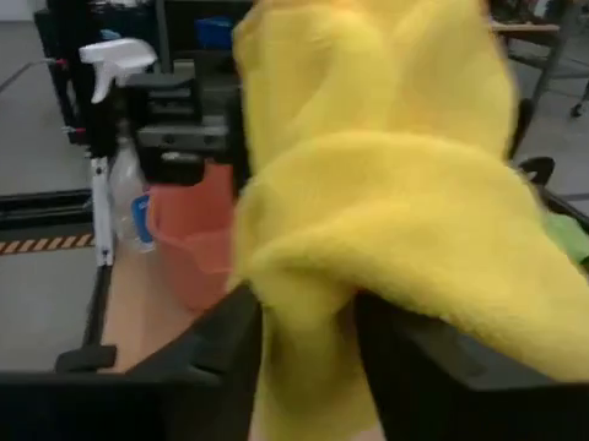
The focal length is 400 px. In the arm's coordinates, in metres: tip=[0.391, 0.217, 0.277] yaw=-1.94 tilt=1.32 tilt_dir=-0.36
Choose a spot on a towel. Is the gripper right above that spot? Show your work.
Towel: pixel (309, 331)
Where the gripper would land: below the picture
Offset right in the picture ≈ -0.002 m
Offset up in the picture ≈ -0.017 m (measured parallel to the ground, though from here the point appears above the landing spot)
Picture right, in the arm's axes = (cos(yaw), sin(yaw)) = (cos(-1.94), sin(-1.94)) = (-0.361, -0.933)
Picture up, in the arm's axes = (-sin(yaw), cos(yaw)) = (0.933, -0.361)
Move = offset right × picture right + offset up × picture up = -0.002 × (-0.361, -0.933) + (-0.017) × (0.933, -0.361) = (-0.015, 0.008) m
Target = tip + move = (0.391, 0.217) + (-0.015, 0.008) = (0.376, 0.225) m
Length of the move = √((-0.015)² + 0.008²) = 0.017 m
Lined up (within 0.02 m)? 0.017 < 0.02, so yes
